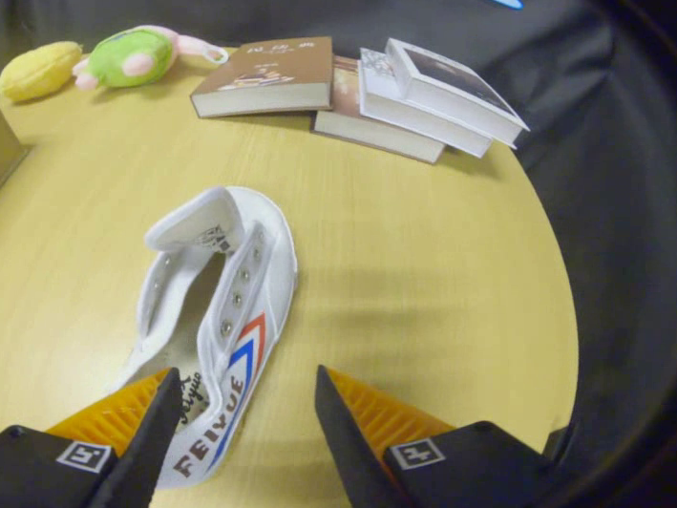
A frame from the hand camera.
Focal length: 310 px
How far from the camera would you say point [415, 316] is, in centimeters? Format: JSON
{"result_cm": 25.1}
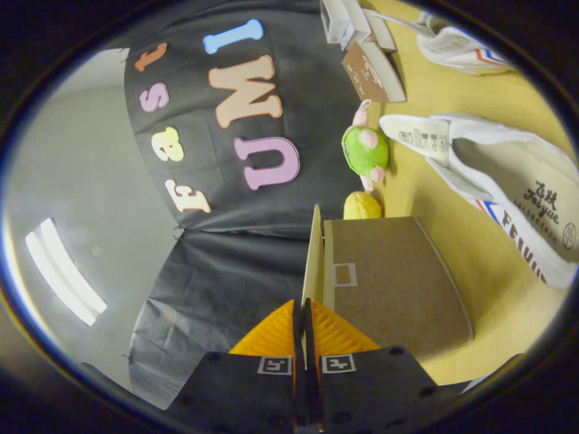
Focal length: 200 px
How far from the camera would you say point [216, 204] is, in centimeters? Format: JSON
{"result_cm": 124.2}
